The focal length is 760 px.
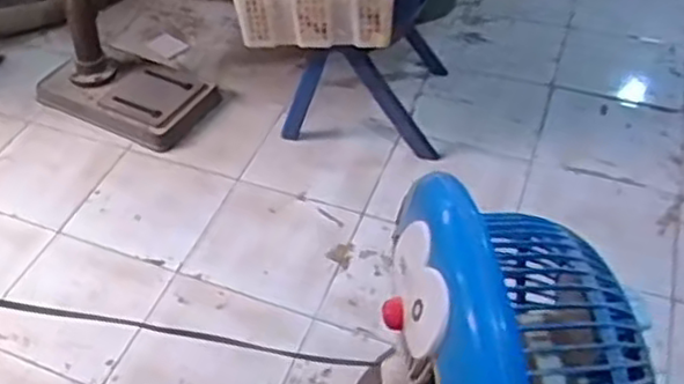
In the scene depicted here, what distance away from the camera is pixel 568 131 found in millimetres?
1886

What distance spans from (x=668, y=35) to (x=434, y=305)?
77.17 inches

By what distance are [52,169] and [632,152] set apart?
1329mm

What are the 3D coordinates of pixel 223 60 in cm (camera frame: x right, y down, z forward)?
(-32.4, -35.9, 204.6)

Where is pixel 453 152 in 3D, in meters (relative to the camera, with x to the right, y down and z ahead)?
(0.246, -0.095, 1.823)

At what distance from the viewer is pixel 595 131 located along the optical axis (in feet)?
6.21

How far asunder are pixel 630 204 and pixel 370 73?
605 mm

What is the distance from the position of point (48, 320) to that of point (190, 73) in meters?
0.81

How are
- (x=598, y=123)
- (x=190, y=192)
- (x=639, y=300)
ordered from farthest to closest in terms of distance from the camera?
(x=598, y=123) → (x=190, y=192) → (x=639, y=300)

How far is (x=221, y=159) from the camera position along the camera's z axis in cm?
179.5

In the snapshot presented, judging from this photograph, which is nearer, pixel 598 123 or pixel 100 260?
pixel 100 260

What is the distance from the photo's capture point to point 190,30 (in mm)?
2166

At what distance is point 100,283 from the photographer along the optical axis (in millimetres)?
1515

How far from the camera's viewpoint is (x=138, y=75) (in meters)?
1.93

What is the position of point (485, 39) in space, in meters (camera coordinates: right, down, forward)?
(0.381, -0.420, 2.164)

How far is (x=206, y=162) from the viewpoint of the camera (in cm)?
178.5

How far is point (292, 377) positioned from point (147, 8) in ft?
4.37

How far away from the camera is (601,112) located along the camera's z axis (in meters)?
1.94

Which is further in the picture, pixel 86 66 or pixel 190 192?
pixel 86 66

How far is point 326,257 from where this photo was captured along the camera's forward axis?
1.59 metres

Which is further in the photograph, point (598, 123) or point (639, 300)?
point (598, 123)

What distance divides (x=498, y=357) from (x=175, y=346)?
1096mm

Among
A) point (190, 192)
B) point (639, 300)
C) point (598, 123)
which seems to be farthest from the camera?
point (598, 123)
